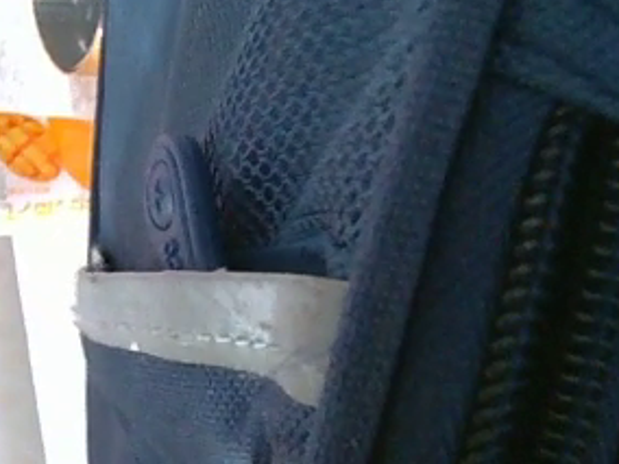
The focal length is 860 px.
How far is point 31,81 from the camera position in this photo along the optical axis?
26.91 inches

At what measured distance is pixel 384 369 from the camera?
0.065 metres

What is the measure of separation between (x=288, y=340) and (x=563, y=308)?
0.024 metres

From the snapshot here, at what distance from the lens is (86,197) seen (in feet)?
1.792

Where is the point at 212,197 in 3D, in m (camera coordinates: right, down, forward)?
(-0.011, -0.004, 0.099)

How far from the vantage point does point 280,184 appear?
91 millimetres

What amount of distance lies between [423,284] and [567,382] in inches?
0.73

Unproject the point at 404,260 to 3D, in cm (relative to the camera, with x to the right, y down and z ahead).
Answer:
(0.7, 0.2, 6.4)

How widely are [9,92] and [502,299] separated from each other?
0.727m

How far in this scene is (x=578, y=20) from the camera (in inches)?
2.70

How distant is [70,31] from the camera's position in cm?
54.2

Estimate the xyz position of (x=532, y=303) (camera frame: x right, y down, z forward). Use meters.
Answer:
(0.018, 0.006, 0.071)

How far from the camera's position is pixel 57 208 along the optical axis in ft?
1.758

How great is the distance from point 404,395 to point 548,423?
0.66 inches

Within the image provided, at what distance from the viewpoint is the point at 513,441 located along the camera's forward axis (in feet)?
0.248

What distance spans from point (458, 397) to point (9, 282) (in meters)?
0.821

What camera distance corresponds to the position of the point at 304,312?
0.077 meters
